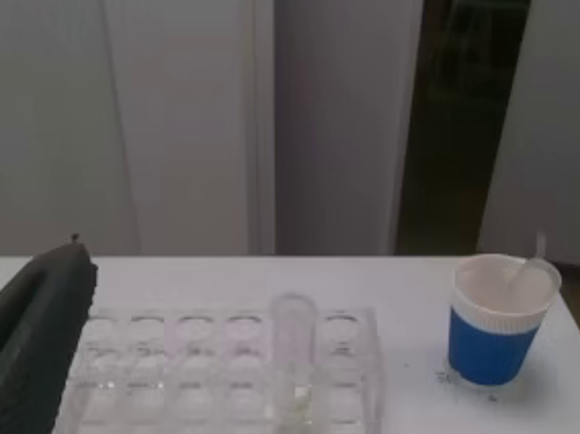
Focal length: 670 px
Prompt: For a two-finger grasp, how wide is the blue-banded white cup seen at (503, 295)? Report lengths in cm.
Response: around 6.2 cm

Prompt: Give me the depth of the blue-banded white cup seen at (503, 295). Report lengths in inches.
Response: around 20.1 in

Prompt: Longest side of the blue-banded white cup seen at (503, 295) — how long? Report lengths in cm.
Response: around 10.3 cm

